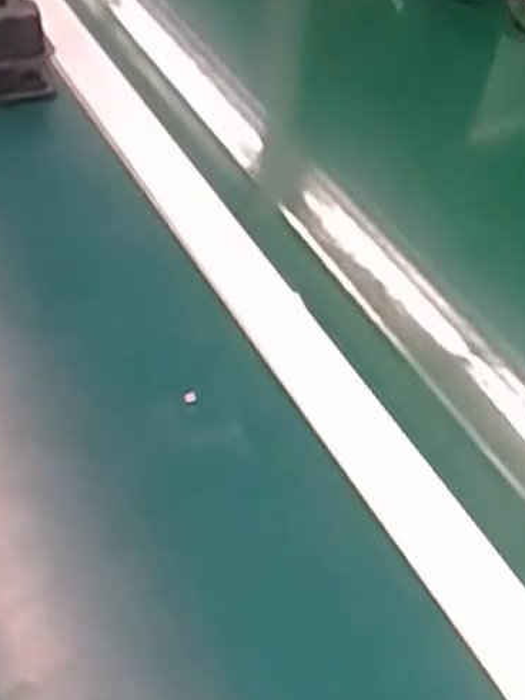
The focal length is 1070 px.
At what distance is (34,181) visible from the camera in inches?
26.76

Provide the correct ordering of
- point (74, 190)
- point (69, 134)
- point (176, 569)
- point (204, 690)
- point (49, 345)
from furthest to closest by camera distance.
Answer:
point (69, 134) > point (74, 190) > point (49, 345) > point (176, 569) > point (204, 690)

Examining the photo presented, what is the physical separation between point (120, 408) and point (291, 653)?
0.170 metres

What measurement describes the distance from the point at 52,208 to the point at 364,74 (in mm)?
730

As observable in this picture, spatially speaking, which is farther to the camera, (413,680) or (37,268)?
(37,268)

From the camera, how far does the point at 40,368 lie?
0.562 metres

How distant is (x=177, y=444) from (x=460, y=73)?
754mm

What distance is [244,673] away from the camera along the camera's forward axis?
42.2 cm

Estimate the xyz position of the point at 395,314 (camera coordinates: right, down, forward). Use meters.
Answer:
(0.077, -0.020, 0.627)

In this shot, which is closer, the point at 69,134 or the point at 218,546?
the point at 218,546

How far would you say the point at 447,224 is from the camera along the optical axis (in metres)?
1.274

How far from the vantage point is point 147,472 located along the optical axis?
1.673 feet

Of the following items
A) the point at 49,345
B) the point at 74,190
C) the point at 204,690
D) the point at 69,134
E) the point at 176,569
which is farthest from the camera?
the point at 69,134

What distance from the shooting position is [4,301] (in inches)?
23.37

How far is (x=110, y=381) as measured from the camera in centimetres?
55.8

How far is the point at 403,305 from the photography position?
2.078 feet

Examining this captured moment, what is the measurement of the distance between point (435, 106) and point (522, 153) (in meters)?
0.125

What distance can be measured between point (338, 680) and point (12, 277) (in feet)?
0.999

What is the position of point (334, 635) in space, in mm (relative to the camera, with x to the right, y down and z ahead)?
(30, 118, 436)

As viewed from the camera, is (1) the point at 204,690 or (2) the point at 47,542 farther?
(2) the point at 47,542

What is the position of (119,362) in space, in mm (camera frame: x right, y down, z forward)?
(-76, 7, 566)

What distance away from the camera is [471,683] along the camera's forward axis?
0.419m

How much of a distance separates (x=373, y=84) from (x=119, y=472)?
0.876m
